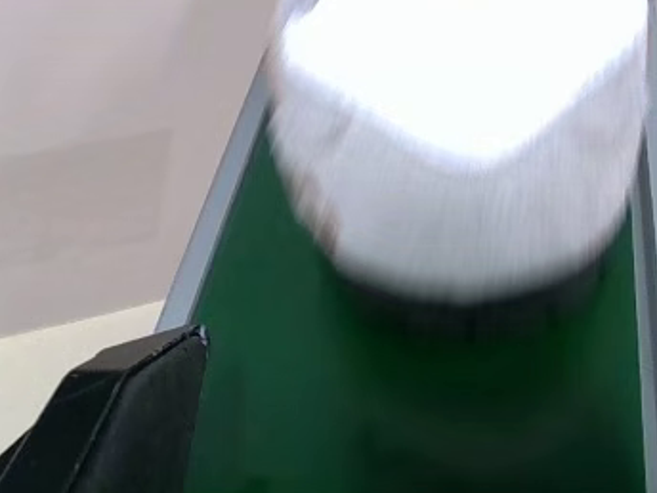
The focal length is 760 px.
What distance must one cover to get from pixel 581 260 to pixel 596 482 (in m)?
0.036

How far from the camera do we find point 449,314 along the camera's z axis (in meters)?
0.119

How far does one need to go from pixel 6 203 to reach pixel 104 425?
22.4 centimetres

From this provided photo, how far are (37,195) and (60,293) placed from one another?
0.049 meters

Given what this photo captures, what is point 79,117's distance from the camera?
0.300 m

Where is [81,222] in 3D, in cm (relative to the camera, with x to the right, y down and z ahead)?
(-8.3, -0.7, 26.2)

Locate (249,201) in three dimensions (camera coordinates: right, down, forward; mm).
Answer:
(-15, -8, 146)

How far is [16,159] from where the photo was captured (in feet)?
0.950

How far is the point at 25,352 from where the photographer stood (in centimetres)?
22.8

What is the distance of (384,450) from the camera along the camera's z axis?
103 millimetres

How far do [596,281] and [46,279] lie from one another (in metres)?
0.185

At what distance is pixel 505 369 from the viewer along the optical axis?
4.30 inches

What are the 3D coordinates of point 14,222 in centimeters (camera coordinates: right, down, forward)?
(-10.7, -0.7, 26.7)

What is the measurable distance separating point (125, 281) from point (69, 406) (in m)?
0.171

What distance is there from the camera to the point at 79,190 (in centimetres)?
27.3

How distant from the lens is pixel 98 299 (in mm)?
238

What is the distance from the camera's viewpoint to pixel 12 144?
0.297 metres
